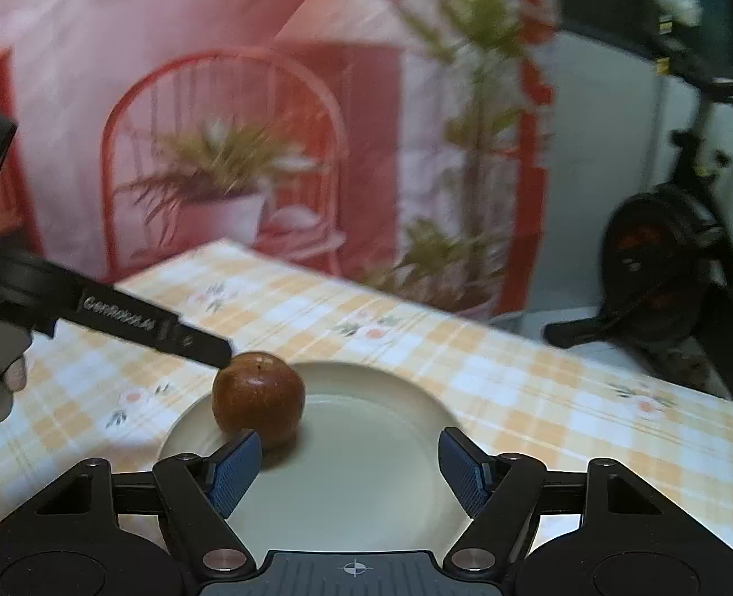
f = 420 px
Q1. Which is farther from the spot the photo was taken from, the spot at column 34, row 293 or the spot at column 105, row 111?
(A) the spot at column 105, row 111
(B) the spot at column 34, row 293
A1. (A)

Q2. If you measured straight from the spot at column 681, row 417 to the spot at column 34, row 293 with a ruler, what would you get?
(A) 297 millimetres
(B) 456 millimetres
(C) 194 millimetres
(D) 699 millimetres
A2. (B)

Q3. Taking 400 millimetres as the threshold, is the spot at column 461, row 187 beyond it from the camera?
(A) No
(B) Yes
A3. (B)

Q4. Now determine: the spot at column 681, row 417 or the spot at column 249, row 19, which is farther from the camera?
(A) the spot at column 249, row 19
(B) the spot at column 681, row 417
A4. (A)

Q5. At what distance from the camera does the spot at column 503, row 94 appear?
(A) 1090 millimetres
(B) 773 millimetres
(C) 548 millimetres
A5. (B)

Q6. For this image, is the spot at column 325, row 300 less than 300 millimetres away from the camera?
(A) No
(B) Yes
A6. (A)

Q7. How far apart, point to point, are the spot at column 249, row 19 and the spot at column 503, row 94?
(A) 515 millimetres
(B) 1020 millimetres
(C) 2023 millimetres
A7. (A)

